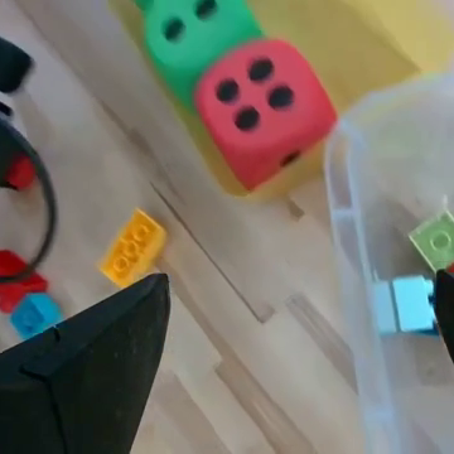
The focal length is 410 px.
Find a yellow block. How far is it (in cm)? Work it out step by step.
Location: (136, 247)
Edges: (112, 282), (155, 222)
Apparent size = √((155 − 112)² + (282 − 222)²) = 74 px
True size ≈ 6.4 cm
Distance = focal length × true size ÷ apparent size = 410 × 6.4 ÷ 74 = 35.5 cm
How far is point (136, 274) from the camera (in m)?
0.353
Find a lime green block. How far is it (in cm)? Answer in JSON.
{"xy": [444, 245], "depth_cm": 28.3}
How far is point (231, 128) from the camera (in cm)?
26.4
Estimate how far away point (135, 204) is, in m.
0.380
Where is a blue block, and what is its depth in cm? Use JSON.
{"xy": [38, 313], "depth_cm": 37.0}
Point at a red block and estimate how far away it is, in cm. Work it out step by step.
Location: (262, 101)
Edges: (231, 53), (296, 158)
Apparent size = √((296 − 231)² + (158 − 53)²) = 123 px
True size ≈ 8.3 cm
Distance = focal length × true size ÷ apparent size = 410 × 8.3 ÷ 123 = 27.7 cm
